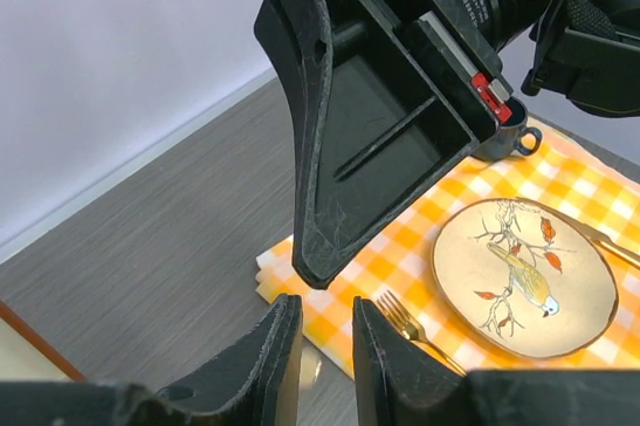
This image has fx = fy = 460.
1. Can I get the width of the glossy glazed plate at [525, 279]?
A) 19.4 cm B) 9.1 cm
A)
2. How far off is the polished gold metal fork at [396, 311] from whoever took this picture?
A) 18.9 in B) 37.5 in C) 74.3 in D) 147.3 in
A)
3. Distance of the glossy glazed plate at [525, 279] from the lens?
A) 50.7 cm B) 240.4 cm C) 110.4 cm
A)
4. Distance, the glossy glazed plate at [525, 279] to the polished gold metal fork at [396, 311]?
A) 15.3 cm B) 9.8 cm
A)
